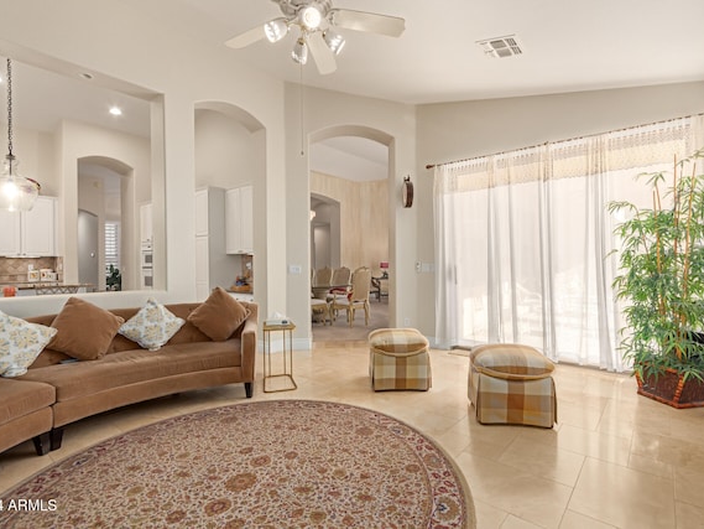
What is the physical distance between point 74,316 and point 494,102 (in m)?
4.85

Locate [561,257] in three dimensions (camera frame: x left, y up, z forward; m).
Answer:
(-2.27, 0.08, 4.16)

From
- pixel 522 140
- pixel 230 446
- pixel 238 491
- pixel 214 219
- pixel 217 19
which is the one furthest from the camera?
pixel 214 219

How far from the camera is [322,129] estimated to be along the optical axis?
5.20m

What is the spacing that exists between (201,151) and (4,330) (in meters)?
5.05

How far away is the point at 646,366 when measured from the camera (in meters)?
3.24

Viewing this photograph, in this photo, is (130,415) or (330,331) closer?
(130,415)

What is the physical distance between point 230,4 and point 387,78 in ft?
6.02

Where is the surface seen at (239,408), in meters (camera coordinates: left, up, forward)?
(0.90, -1.15, 3.18)

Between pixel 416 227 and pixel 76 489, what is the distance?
439 centimetres

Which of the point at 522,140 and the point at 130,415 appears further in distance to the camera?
the point at 522,140

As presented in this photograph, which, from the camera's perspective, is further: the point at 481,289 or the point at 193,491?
the point at 481,289

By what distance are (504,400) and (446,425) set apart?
449 mm

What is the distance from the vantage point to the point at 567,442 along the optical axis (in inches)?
98.3

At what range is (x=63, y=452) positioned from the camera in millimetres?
2527

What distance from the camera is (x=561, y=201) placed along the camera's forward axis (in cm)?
416

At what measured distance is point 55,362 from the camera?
300 centimetres

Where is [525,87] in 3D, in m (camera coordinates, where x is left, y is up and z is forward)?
(-1.94, 1.97, 4.29)

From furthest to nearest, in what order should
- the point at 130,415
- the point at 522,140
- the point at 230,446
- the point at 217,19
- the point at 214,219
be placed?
1. the point at 214,219
2. the point at 522,140
3. the point at 217,19
4. the point at 130,415
5. the point at 230,446

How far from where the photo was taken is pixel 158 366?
3.08m

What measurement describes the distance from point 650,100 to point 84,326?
5.44 m

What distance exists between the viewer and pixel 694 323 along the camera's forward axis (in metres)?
3.03

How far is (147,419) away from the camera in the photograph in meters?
3.02
